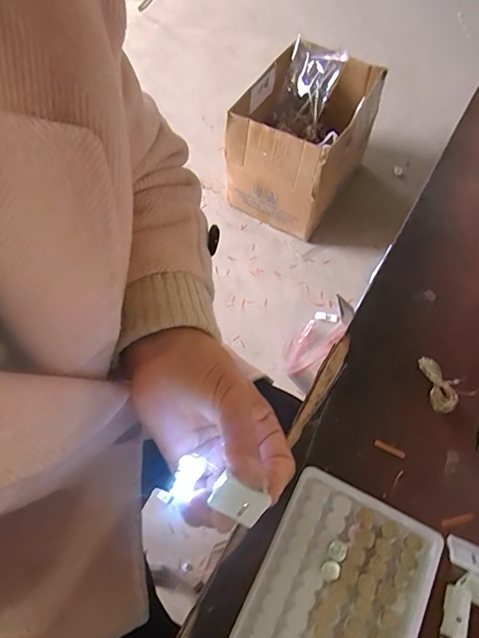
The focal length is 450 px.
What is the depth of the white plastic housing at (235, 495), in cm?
22.9
